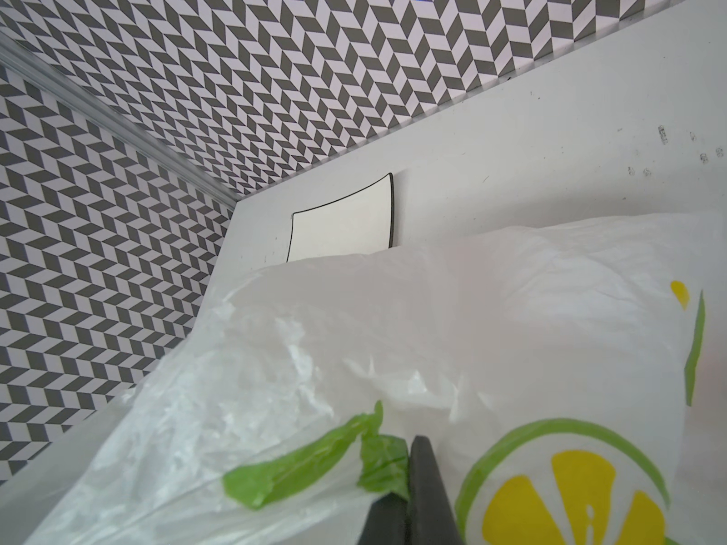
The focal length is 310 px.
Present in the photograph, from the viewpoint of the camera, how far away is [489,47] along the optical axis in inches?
15.56

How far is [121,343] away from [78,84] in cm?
44.3

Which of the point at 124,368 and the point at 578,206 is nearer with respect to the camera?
the point at 578,206

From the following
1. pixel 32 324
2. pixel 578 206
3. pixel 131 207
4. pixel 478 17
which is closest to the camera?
pixel 578 206

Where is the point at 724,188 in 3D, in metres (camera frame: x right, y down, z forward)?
(0.296, -0.066, 0.224)

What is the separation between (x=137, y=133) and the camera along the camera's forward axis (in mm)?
666

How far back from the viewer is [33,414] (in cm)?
53.9

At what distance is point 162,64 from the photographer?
52.5 cm

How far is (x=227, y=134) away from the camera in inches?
24.69

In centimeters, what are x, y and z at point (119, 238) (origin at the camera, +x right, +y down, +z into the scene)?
(-48.7, -6.3, 66.4)

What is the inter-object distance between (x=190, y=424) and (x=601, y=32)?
0.530 meters

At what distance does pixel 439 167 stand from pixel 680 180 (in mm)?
253

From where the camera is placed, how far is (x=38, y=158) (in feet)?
1.945

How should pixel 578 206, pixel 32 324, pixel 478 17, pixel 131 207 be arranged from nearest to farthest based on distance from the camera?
1. pixel 578 206
2. pixel 478 17
3. pixel 32 324
4. pixel 131 207

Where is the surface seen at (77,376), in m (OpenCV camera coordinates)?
(-0.504, 0.174, 0.586)

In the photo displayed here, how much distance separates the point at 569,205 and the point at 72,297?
0.797m

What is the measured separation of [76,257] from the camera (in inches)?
24.00

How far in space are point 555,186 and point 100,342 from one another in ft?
2.586

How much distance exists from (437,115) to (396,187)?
0.125 m

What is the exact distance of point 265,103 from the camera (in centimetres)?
54.9

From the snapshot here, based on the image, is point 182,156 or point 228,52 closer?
point 228,52

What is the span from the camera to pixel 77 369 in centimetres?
58.7
